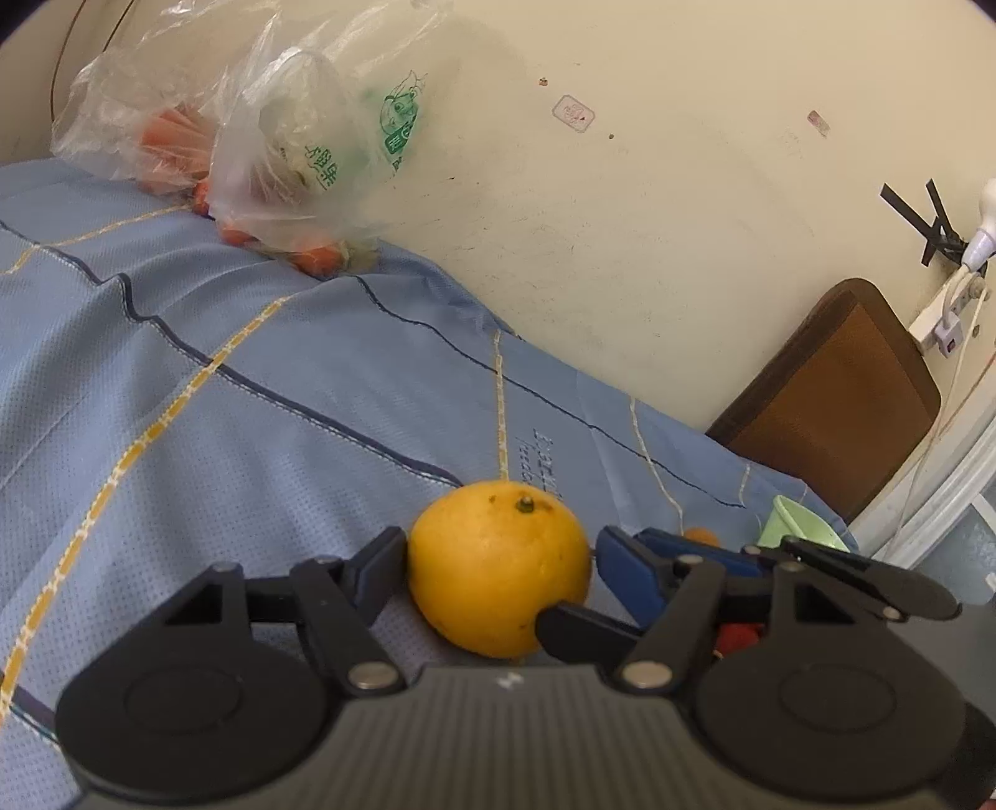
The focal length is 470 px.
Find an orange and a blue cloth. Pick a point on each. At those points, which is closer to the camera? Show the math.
Orange: pixel (496, 552), depth ≈ 13.0 cm
Blue cloth: pixel (354, 409), depth ≈ 21.3 cm
Compare the depths: 13.0 < 21.3
Closer: orange
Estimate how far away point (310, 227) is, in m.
0.280
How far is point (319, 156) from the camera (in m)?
0.252
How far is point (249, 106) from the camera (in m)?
0.190
